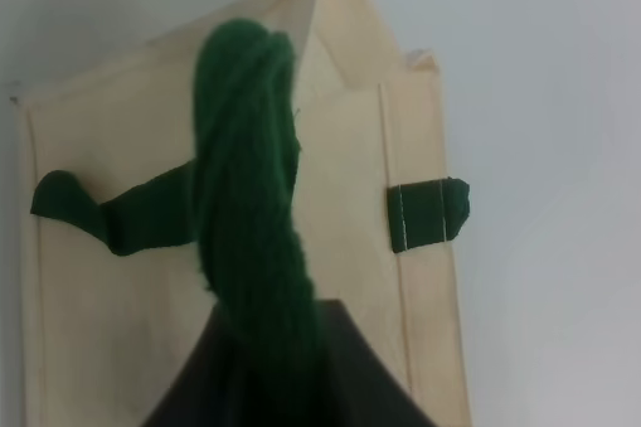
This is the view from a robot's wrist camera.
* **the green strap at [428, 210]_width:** 4 cm
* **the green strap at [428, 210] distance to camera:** 46 cm
